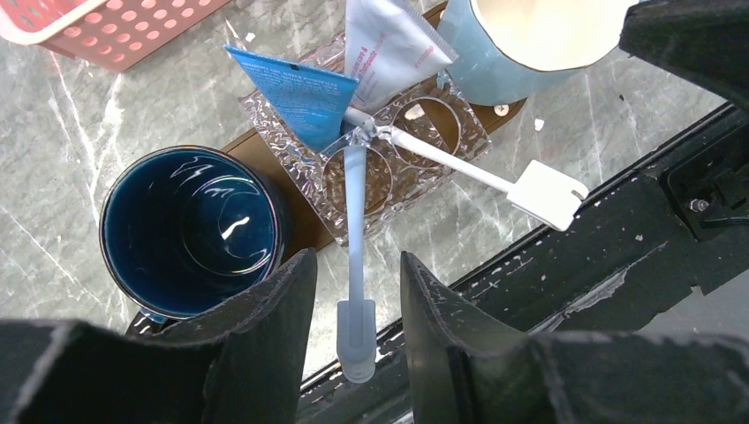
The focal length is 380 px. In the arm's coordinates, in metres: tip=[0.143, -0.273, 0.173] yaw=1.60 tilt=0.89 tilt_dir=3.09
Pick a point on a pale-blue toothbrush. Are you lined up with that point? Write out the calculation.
Pale-blue toothbrush: pixel (356, 222)
Where the gripper would land if lowered straight down: (351, 247)
Error right in the image: about 0.001 m
Error up in the image: about 0.014 m
Image right, in the arm's axes = (cos(yaw), sin(yaw)) = (cos(1.60), sin(1.60)) = (-0.029, 1.000)
Image up, in the arm's axes = (-sin(yaw), cos(yaw)) = (-1.000, -0.029)
Move = error right * image right + error up * image up = 0.001 * (-0.029, 1.000) + 0.014 * (-1.000, -0.029) = (-0.014, 0.001) m
Goal = tip + move = (0.143, -0.273) + (-0.014, 0.001) = (0.129, -0.272) m
Length of the move = sqrt((-0.014)^2 + 0.001^2) = 0.014 m
Lined up (within 0.02 m)? 0.014 < 0.02, so yes
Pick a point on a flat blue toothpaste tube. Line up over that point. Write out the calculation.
Flat blue toothpaste tube: pixel (295, 93)
Where the gripper would land if lowered straight down: (351, 247)
Error right in the image: about -0.025 m
Error up in the image: about 0.065 m
Image right, in the arm's axes = (cos(yaw), sin(yaw)) = (cos(1.60), sin(1.60)) = (-0.029, 1.000)
Image up, in the arm's axes = (-sin(yaw), cos(yaw)) = (-1.000, -0.029)
Move = error right * image right + error up * image up = -0.025 * (-0.029, 1.000) + 0.065 * (-1.000, -0.029) = (-0.064, -0.027) m
Goal = tip + move = (0.143, -0.273) + (-0.064, -0.027) = (0.079, -0.300) m
Length of the move = sqrt((-0.064)^2 + (-0.027)^2) = 0.069 m
Lined up already (within 0.02 m)? 0.069 >= 0.02, so no
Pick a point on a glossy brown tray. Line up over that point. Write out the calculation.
Glossy brown tray: pixel (301, 225)
Where the gripper would land if lowered straight down: (351, 247)
Error right in the image: about -0.033 m
Error up in the image: about 0.009 m
Image right, in the arm's axes = (cos(yaw), sin(yaw)) = (cos(1.60), sin(1.60)) = (-0.029, 1.000)
Image up, in the arm's axes = (-sin(yaw), cos(yaw)) = (-1.000, -0.029)
Move = error right * image right + error up * image up = -0.033 * (-0.029, 1.000) + 0.009 * (-1.000, -0.029) = (-0.008, -0.033) m
Goal = tip + move = (0.143, -0.273) + (-0.008, -0.033) = (0.135, -0.306) m
Length of the move = sqrt((-0.008)^2 + (-0.033)^2) = 0.034 m
Lined up already (within 0.02 m)? 0.034 >= 0.02, so no
